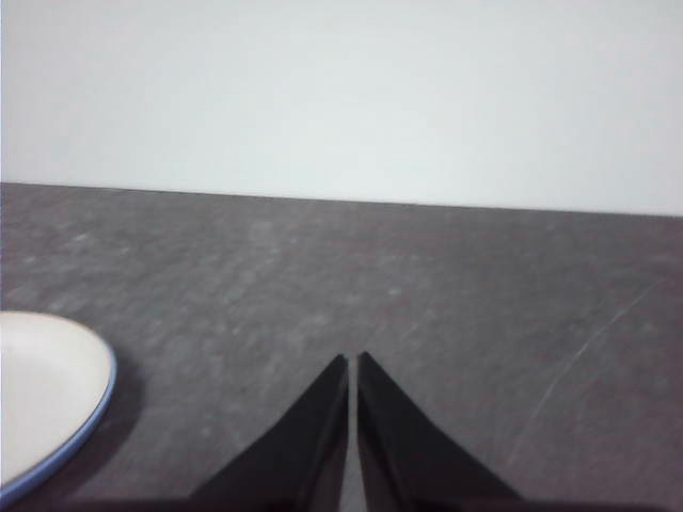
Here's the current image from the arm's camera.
Question: Seen from the camera, which is farther off, pixel (x=332, y=144) or pixel (x=540, y=389)?
Answer: Of pixel (x=332, y=144) and pixel (x=540, y=389), the more remote from the camera is pixel (x=332, y=144).

Question: Checking: how far is pixel (x=435, y=164) from my camera right now? (in mm)
Answer: The camera depth at pixel (x=435, y=164) is 727 mm.

Question: the depth at pixel (x=12, y=409)? (in mm)
Answer: The distance between the camera and pixel (x=12, y=409) comes out to 327 mm.

Question: Depth of pixel (x=385, y=205) from the viewer? (in mm)
Answer: From where the picture was taken, pixel (x=385, y=205) is about 746 mm away.

Question: how far away is pixel (x=12, y=409) from pixel (x=332, y=144)
(in mm)
Answer: distance from pixel (x=332, y=144) to pixel (x=12, y=409) is roughly 533 mm

Question: Looking at this photo, what's the depth of pixel (x=486, y=80)? (in mm)
Answer: Looking through the camera, pixel (x=486, y=80) is about 667 mm away.

Question: If you measured straight from pixel (x=486, y=80) to pixel (x=540, y=389) with a ruler, what would you get? (in mm)
Answer: A straight line from pixel (x=486, y=80) to pixel (x=540, y=389) would be 460 mm long.

